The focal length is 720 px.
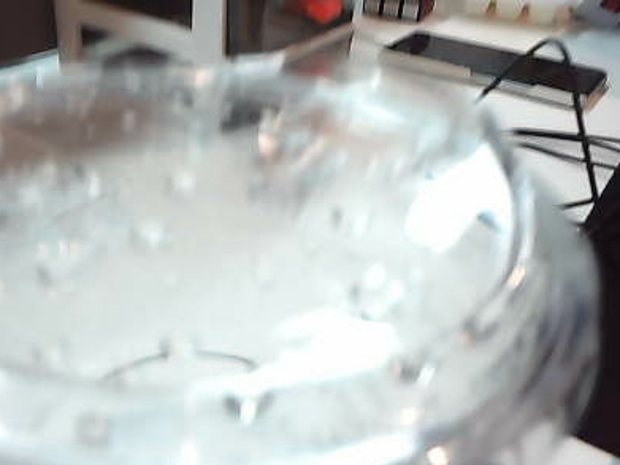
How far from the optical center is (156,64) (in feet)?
1.414

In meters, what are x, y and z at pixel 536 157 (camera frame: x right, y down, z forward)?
(0.138, -0.046, 0.451)

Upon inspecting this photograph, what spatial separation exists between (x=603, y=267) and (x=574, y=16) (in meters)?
0.450

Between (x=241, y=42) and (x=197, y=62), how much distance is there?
30 mm

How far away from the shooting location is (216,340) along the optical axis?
0.193 m

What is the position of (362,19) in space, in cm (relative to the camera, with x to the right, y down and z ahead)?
(5.0, -20.4, 68.9)

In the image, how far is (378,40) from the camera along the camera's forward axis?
63.5cm

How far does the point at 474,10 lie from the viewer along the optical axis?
708mm

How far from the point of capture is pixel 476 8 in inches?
27.83

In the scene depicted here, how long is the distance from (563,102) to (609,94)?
56 mm

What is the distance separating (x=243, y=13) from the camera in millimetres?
385

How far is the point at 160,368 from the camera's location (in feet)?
0.602

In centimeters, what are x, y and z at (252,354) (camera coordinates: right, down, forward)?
(-1.5, 3.2, 19.0)

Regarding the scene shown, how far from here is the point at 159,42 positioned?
41.8 cm

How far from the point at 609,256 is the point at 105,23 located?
0.316m

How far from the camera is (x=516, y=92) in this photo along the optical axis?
539mm

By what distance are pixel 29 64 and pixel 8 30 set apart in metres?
0.028
